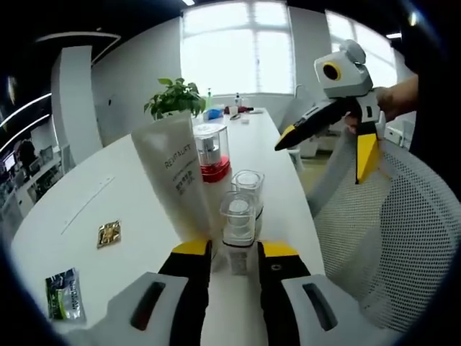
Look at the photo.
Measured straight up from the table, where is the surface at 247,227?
Around 0.103 meters.

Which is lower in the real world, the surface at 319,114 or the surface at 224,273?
The surface at 224,273.

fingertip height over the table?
Around 0.095 meters.

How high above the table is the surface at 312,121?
Around 0.160 meters.

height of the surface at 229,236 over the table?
Around 0.095 meters.

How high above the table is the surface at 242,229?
Around 0.103 meters.

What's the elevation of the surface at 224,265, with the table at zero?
Around 0.000 meters.

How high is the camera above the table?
Around 0.201 meters.

